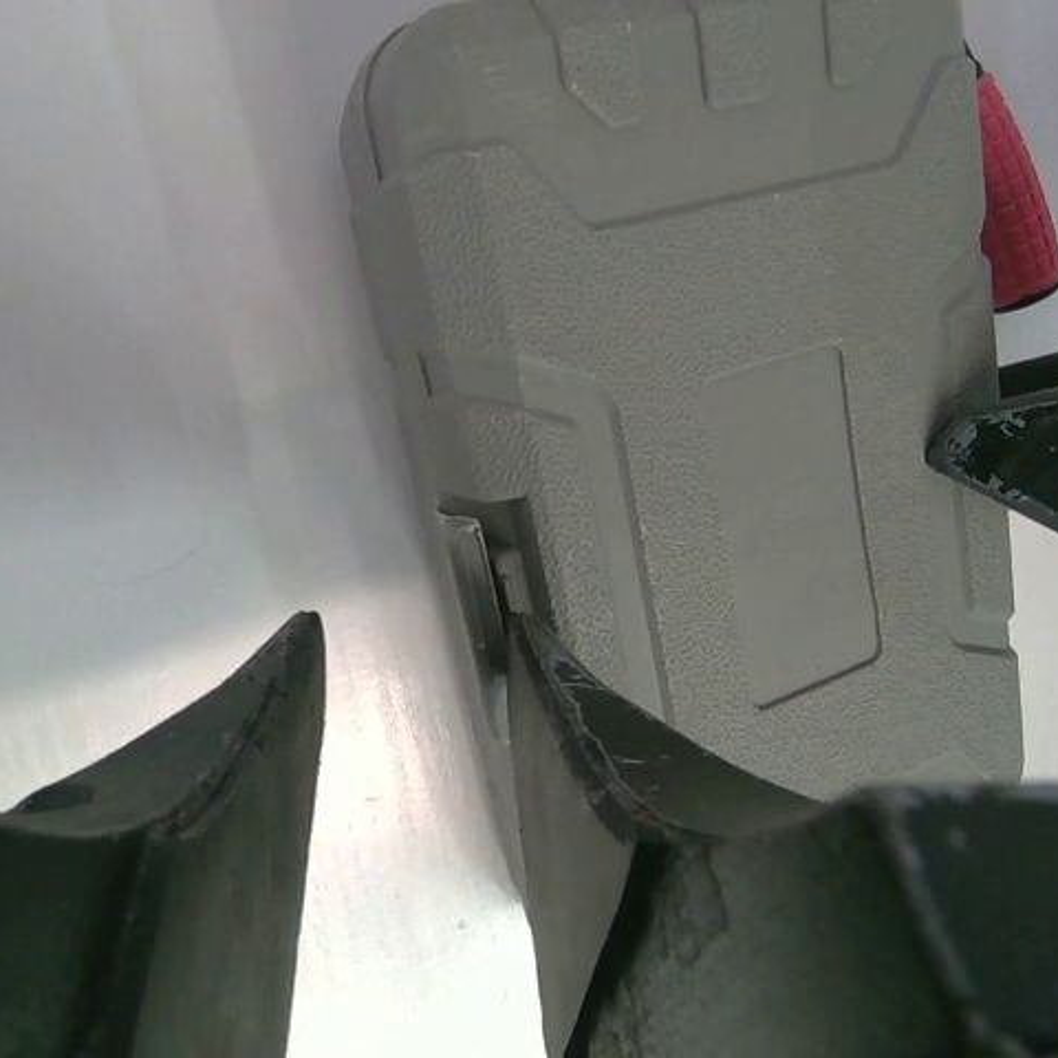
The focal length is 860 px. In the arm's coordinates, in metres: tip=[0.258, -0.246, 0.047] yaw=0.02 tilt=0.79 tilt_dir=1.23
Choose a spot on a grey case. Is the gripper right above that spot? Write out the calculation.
Grey case: at (666, 232)
Going straight down, the gripper lands at: (357, 595)
Offset right in the picture ≈ 0.048 m
Offset up in the picture ≈ 0.070 m
Picture right, in the arm's axes = (cos(yaw), sin(yaw)) = (cos(0.02), sin(0.02)) = (1.000, 0.020)
Picture up, in the arm's axes = (-sin(yaw), cos(yaw)) = (-0.020, 1.000)
Move = offset right * picture right + offset up * picture up = 0.048 * (1.000, 0.020) + 0.070 * (-0.020, 1.000) = (0.047, 0.071) m
New position = tip + move = (0.258, -0.246) + (0.047, 0.071) = (0.305, -0.175) m
Length of the move = sqrt(0.047^2 + 0.071^2) = 0.085 m
Lined up (within 0.02 m)? 0.085 >= 0.02, so no
